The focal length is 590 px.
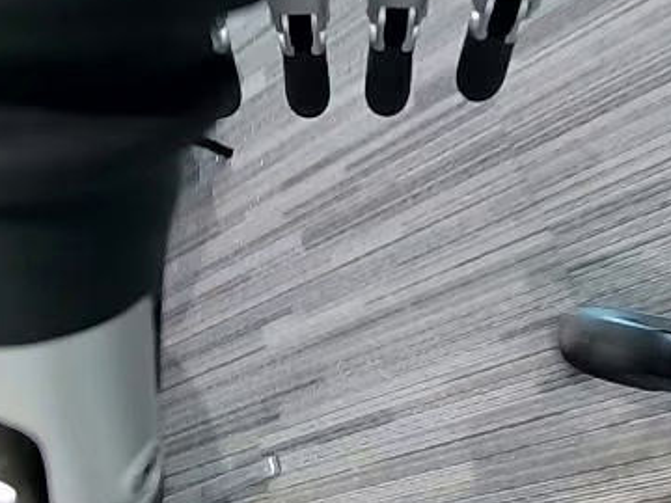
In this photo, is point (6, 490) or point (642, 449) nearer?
point (6, 490)

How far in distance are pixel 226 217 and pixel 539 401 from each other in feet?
1.556

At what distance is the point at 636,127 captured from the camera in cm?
60.2

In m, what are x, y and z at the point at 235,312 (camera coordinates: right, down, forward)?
(-0.140, 0.085, 0.816)

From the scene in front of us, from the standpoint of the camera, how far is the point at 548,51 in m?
0.656

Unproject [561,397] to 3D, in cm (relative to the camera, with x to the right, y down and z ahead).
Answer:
(21.5, 14.0, 60.1)

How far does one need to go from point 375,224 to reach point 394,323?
0.121 m

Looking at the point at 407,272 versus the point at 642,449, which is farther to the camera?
the point at 407,272

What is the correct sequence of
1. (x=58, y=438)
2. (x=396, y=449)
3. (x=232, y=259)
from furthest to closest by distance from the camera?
(x=232, y=259), (x=396, y=449), (x=58, y=438)

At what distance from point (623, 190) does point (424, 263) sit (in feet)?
0.687

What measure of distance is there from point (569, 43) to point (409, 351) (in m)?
0.374

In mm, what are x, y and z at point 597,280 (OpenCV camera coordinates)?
(250, 27, 599)

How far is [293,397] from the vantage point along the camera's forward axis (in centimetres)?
74.7

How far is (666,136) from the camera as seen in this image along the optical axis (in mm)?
588

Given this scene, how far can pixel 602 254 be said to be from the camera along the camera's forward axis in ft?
1.968

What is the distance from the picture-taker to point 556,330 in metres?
0.610

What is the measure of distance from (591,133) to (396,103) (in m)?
0.489

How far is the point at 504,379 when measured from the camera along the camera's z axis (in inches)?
24.69

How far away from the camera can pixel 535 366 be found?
2.017 ft

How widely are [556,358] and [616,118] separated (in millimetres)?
246

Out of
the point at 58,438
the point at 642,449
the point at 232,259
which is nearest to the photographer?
the point at 58,438

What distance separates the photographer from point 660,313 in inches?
22.49
